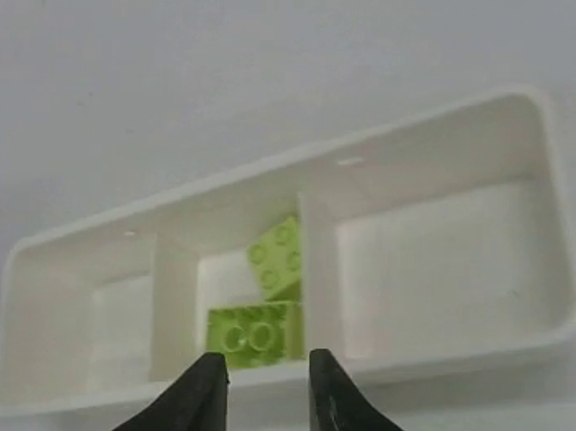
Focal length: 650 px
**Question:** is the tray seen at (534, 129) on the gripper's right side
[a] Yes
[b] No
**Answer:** a

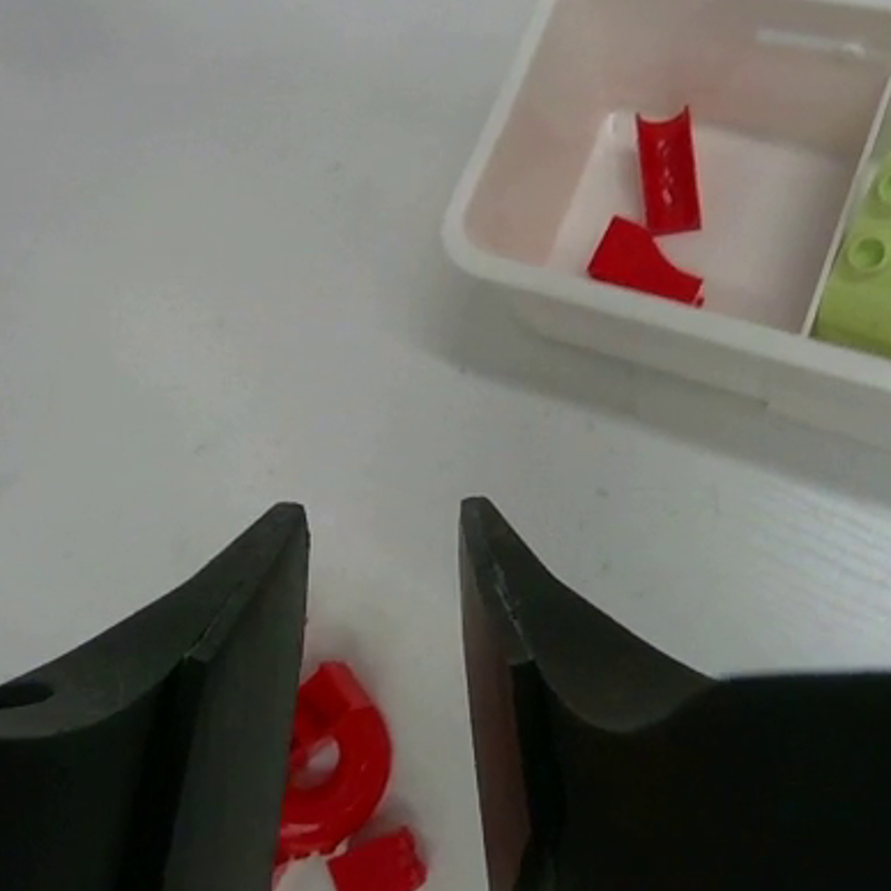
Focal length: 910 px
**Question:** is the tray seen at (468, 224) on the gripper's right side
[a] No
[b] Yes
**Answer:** b

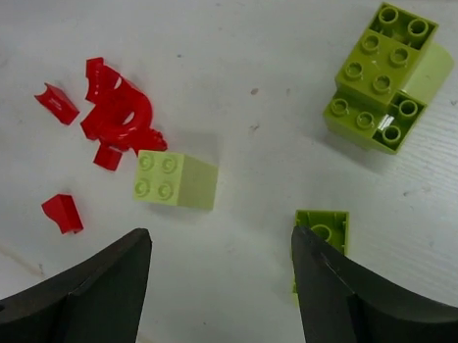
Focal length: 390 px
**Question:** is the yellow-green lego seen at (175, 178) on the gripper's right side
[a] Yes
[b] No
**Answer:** b

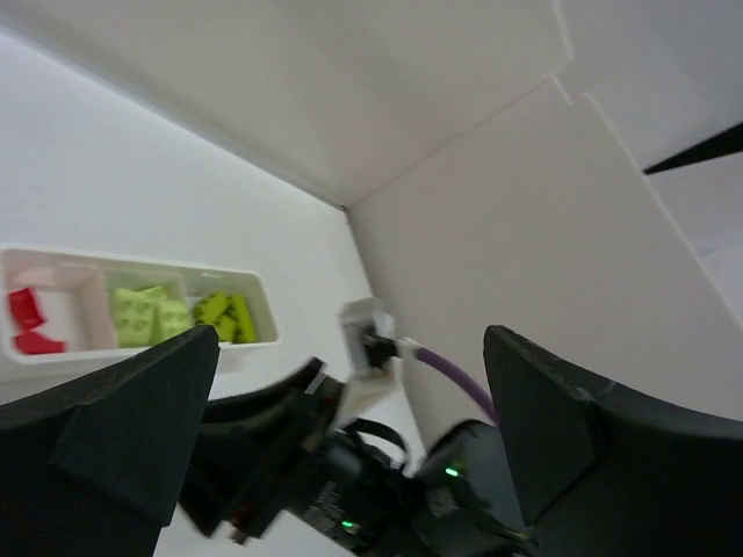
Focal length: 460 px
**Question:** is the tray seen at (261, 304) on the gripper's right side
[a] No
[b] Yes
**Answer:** a

